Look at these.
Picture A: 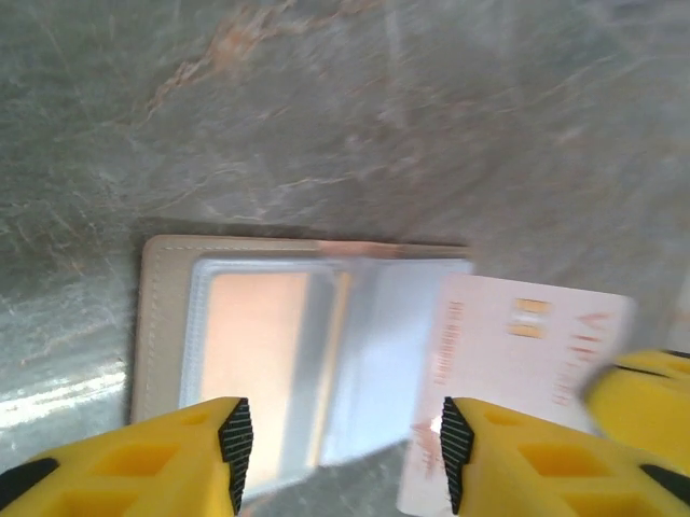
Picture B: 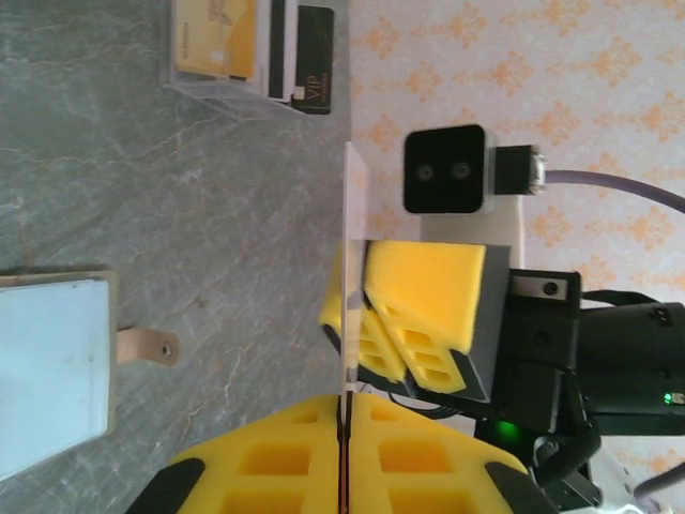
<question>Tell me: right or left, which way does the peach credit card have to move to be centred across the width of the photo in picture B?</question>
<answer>Right.</answer>
